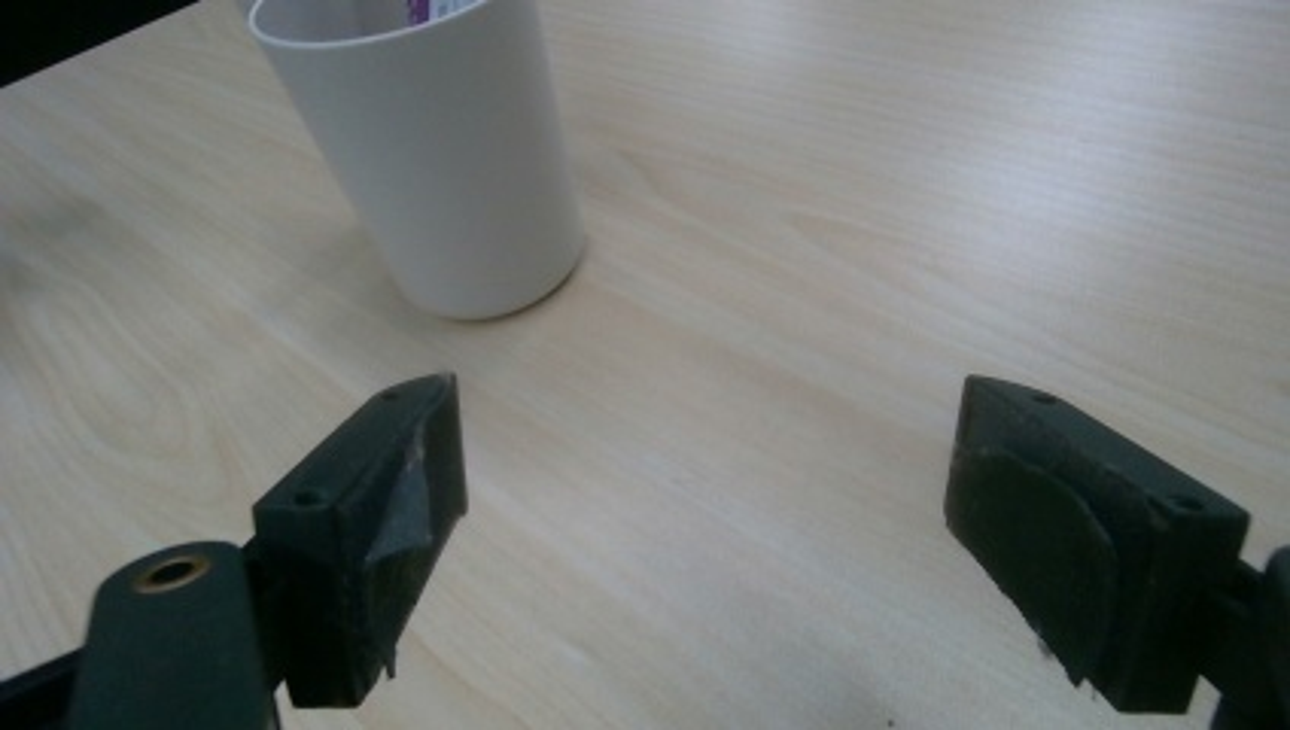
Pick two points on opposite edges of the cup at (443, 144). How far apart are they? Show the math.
Physical size ≈ 6.6 cm
Edges: (332, 168), (558, 121)
Apparent size = sqrt((558 - 332)^2 + (168 - 121)^2) = 231 px
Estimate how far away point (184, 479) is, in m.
0.20
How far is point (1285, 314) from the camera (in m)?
0.19
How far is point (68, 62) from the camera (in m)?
0.45
